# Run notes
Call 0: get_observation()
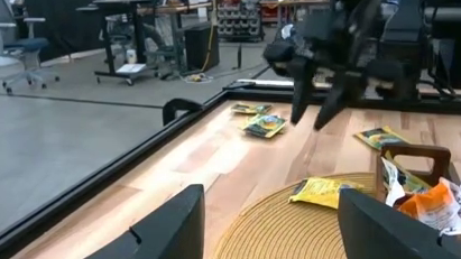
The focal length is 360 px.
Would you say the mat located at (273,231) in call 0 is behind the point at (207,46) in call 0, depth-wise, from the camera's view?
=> No.
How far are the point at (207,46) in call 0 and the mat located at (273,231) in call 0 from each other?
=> I'd say 3.96m.
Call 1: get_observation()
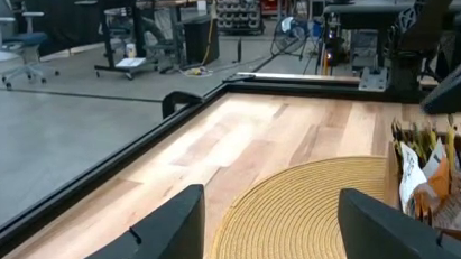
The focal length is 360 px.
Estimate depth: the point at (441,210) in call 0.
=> Close to 0.27m.
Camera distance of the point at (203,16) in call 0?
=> The point at (203,16) in call 0 sits about 4.78m away.
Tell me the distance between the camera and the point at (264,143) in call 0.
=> Roughly 0.57m from the viewpoint.
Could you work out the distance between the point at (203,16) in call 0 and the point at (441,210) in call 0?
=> Roughly 4.79m in a straight line.
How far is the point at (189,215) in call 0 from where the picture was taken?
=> About 0.08m.
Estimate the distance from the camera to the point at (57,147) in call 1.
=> Estimated at 2.44m.
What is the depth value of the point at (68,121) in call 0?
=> 2.95m, roughly.
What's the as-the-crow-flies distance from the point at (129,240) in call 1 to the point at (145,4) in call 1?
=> That's roughly 4.33m.
